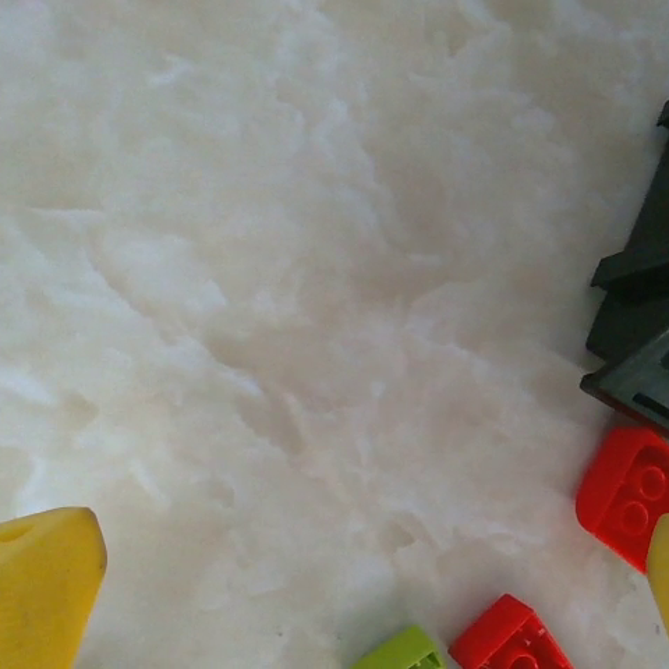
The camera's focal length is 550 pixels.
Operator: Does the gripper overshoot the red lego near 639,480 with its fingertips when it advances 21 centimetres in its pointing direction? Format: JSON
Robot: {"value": true}
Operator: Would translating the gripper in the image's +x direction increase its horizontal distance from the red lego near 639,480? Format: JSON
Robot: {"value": false}
